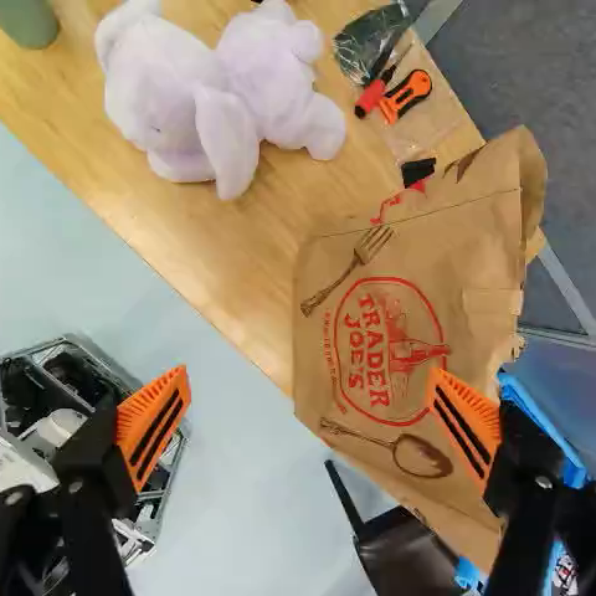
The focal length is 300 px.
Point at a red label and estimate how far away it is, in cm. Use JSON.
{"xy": [384, 363], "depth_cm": 36.5}
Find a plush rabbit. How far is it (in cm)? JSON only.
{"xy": [194, 106], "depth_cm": 29.0}
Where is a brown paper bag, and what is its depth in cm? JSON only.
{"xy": [406, 291], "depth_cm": 32.7}
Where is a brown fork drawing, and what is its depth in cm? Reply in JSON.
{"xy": [373, 241], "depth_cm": 33.0}
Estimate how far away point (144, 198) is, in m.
0.438
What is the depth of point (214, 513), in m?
1.227
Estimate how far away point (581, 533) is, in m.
0.099
